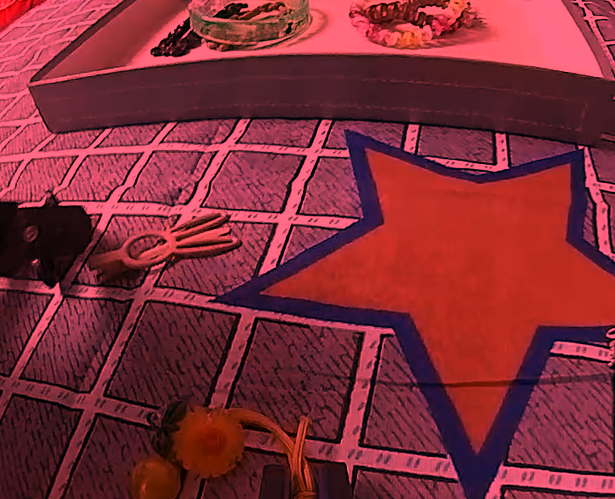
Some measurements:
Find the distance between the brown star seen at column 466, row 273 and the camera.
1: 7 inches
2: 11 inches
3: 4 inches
1

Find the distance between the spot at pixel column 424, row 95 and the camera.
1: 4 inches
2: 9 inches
2

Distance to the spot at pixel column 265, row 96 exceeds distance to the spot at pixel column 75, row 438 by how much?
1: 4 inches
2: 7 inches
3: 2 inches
1

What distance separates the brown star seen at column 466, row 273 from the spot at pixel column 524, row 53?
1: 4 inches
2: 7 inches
2

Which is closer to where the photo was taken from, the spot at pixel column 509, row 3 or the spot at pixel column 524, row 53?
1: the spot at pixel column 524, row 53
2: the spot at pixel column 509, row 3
1

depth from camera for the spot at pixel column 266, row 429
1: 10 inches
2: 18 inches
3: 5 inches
3

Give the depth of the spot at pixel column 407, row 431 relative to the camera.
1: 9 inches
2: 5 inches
2

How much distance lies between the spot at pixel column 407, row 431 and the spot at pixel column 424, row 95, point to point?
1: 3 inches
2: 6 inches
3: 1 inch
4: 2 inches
2

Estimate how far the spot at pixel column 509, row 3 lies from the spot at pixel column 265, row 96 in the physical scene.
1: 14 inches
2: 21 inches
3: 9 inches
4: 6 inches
3

